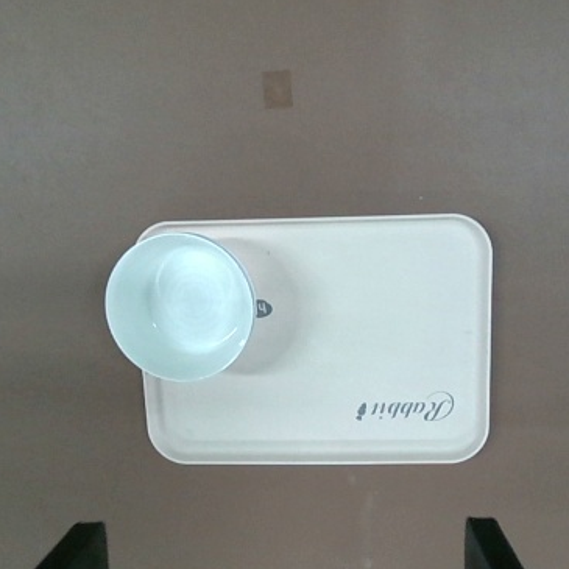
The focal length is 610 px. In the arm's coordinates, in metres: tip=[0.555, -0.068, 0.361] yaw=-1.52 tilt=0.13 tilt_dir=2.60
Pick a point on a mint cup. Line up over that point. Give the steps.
Mint cup: at (178, 295)
Where the gripper would land: (345, 292)
Gap right in the picture ≈ -0.144 m
Gap up in the picture ≈ 0.001 m
Picture right, in the arm's axes = (cos(yaw), sin(yaw)) = (cos(-1.52), sin(-1.52)) = (0.051, -0.999)
Picture up, in the arm's axes = (-sin(yaw), cos(yaw)) = (0.999, 0.051)
Move = gap right × picture right + gap up × picture up = -0.144 × (0.051, -0.999) + 0.001 × (0.999, 0.051) = (-0.006, 0.144) m
New position = tip + move = (0.555, -0.068) + (-0.006, 0.144) = (0.549, 0.076) m
Length of the move = √((-0.006)² + 0.144²) = 0.144 m
Lined up before the move (within 0.02 m)? 0.144 ≥ 0.02, so no
